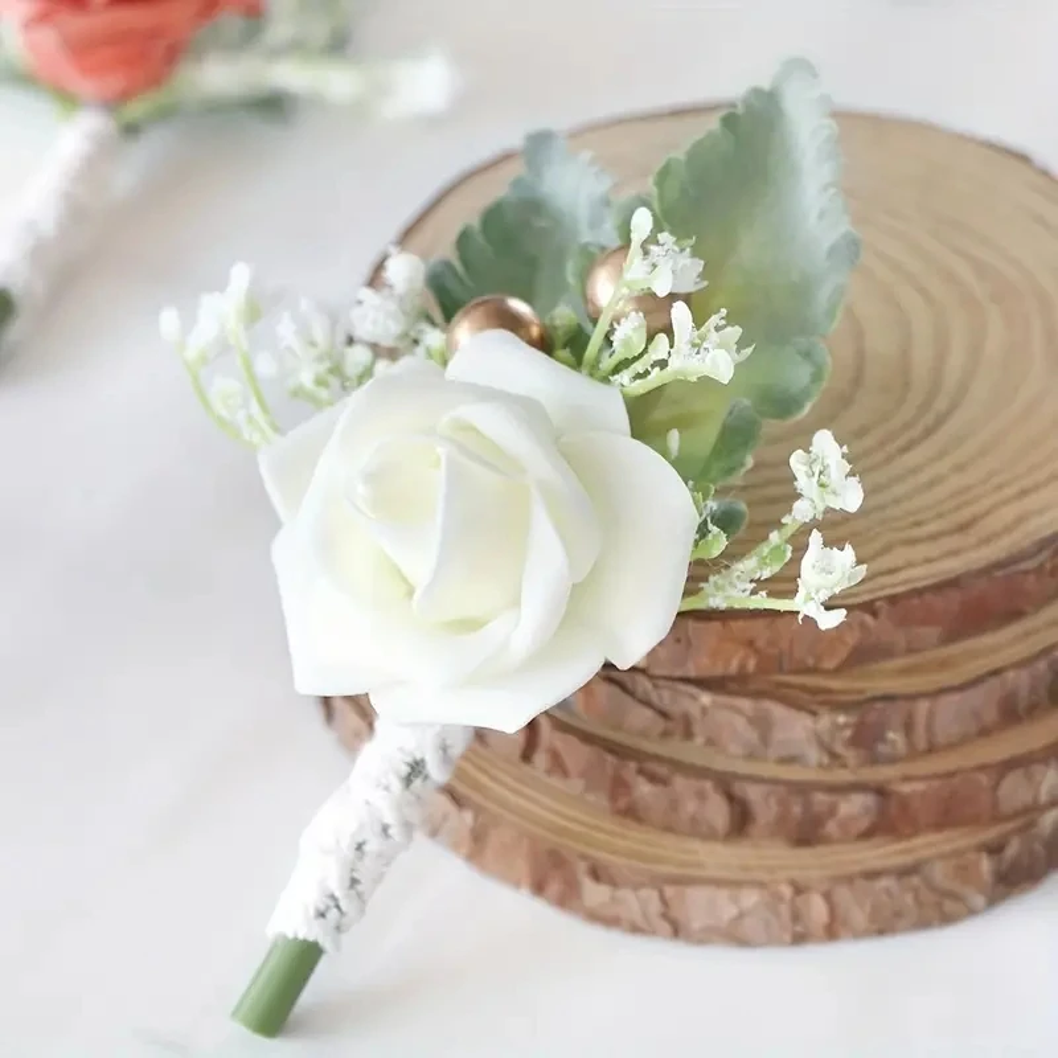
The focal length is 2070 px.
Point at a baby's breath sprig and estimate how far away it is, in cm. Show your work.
Position in the image: (299, 344)
Edges: (188, 370), (429, 315)
Size in pixels = √((429 − 188)² + (370 − 315)²) = 247 px
Real size ≈ 3.1 cm
Distance = focal length × real size ÷ size in pixels = 2070 × 3.1 ÷ 247 = 26.0 cm
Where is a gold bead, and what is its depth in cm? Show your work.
Position in the image: (497, 322)
Edges: (452, 320), (542, 323)
Size in pixels = √((542 − 452)² + (323 − 320)²) = 90 px
Real size ≈ 1.1 cm
Distance = focal length × real size ÷ size in pixels = 2070 × 1.1 ÷ 90 = 25.3 cm
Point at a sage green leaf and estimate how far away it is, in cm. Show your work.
Position in the image: (758, 262)
Edges: (718, 480), (790, 64)
Size in pixels = √((790 − 718)² + (480 − 64)²) = 422 px
Real size ≈ 5.0 cm
Distance = focal length × real size ÷ size in pixels = 2070 × 5.0 ÷ 422 = 24.5 cm
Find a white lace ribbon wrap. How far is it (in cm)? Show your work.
Position in the image: (364, 828)
Edges: (292, 936), (435, 725)
Size in pixels = √((435 − 292)² + (936 − 725)²) = 255 px
Real size ≈ 3.1 cm
Distance = focal length × real size ÷ size in pixels = 2070 × 3.1 ÷ 255 = 25.2 cm
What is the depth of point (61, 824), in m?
0.277
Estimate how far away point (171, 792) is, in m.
0.281
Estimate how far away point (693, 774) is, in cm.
25.7
